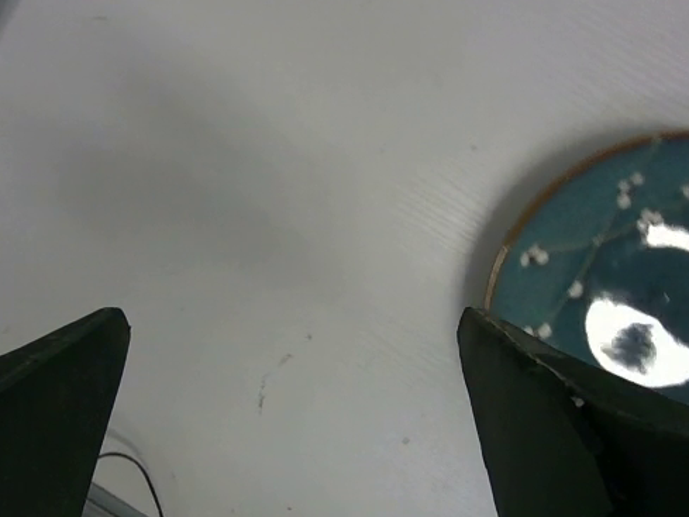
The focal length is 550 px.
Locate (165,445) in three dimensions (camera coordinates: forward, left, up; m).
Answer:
(0.359, 0.120, -0.125)

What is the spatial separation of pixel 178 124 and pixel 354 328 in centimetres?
16.7

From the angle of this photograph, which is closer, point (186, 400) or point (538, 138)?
point (538, 138)

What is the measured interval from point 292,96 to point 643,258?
0.222 metres

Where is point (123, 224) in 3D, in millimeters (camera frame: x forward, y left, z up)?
(341, 140, 21)

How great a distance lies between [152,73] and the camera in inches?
12.95

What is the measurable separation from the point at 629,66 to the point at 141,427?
37.4 centimetres

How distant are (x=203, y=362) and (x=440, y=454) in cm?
16.3

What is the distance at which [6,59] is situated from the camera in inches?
12.97

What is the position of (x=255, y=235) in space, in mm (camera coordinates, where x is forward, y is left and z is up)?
(340, 56, 14)

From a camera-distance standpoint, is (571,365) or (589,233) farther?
(589,233)

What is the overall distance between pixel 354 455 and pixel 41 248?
0.243 m

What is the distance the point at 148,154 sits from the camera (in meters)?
0.335

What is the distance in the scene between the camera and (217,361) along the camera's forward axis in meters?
0.351

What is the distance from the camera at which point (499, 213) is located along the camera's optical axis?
13.18 inches

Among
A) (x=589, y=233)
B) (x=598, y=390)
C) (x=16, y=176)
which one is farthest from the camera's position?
(x=16, y=176)

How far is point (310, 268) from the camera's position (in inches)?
13.45

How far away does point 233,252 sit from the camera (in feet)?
1.120

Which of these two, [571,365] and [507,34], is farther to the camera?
[507,34]

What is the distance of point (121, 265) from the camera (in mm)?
344

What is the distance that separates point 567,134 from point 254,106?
0.608ft

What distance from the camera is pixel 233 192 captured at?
0.337 m

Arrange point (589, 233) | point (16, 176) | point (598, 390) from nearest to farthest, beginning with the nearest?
point (598, 390) → point (589, 233) → point (16, 176)
